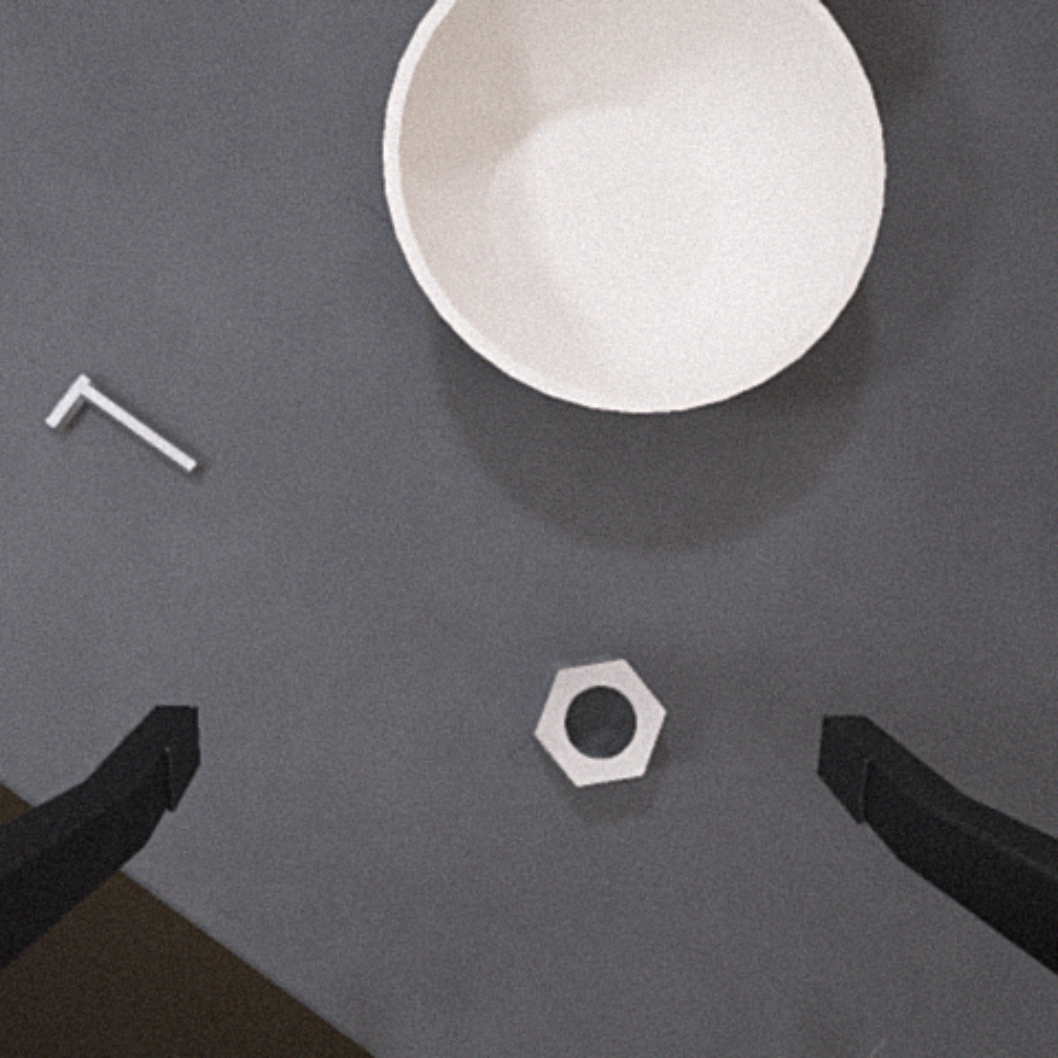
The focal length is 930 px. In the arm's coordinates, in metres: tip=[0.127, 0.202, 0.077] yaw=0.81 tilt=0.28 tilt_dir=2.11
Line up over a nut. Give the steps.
Nut: pixel (627, 735)
Where the gripper would land: (456, 678)
Offset right in the image: about 0.038 m
Offset up in the image: about -0.011 m
Image right, in the arm's axes = (cos(yaw), sin(yaw)) = (cos(0.81), sin(0.81)) = (0.689, 0.724)
Image up, in the arm's axes = (-sin(yaw), cos(yaw)) = (-0.724, 0.689)
Move = offset right * image right + offset up * image up = 0.038 * (0.689, 0.724) + (-0.011) * (-0.724, 0.689) = (0.034, 0.020) m
Goal = tip + move = (0.127, 0.202) + (0.034, 0.020) = (0.161, 0.222) m
Distance to move = sqrt(0.034^2 + 0.020^2) = 0.039 m
Already lined up (within 0.02 m)? 0.039 >= 0.02, so no
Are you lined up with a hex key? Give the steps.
Hex key: pixel (122, 419)
Where the gripper would land: (456, 678)
Offset right in the image: about -0.078 m
Offset up in the image: about 0.058 m
Image right, in the arm's axes = (cos(yaw), sin(yaw)) = (cos(0.81), sin(0.81)) = (0.689, 0.724)
Image up, in the arm's axes = (-sin(yaw), cos(yaw)) = (-0.724, 0.689)
Move = offset right * image right + offset up * image up = -0.078 * (0.689, 0.724) + 0.058 * (-0.724, 0.689) = (-0.096, -0.017) m
Goal = tip + move = (0.127, 0.202) + (-0.096, -0.017) = (0.031, 0.185) m
Distance to move = sqrt((-0.096)^2 + (-0.017)^2) = 0.097 m
Lined up (within 0.02 m)? 0.097 >= 0.02, so no
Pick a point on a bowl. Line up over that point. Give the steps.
Bowl: pixel (635, 188)
Where the gripper would land: (456, 678)
Offset right in the image: about 0.041 m
Offset up in the image: about 0.116 m
Image right, in the arm's axes = (cos(yaw), sin(yaw)) = (cos(0.81), sin(0.81)) = (0.689, 0.724)
Image up, in the arm's axes = (-sin(yaw), cos(yaw)) = (-0.724, 0.689)
Move = offset right * image right + offset up * image up = 0.041 * (0.689, 0.724) + 0.116 * (-0.724, 0.689) = (-0.056, 0.110) m
Goal = tip + move = (0.127, 0.202) + (-0.056, 0.110) = (0.071, 0.312) m
Distance to move = sqrt((-0.056)^2 + 0.110^2) = 0.123 m
Already lined up (within 0.02 m)? 0.123 >= 0.02, so no
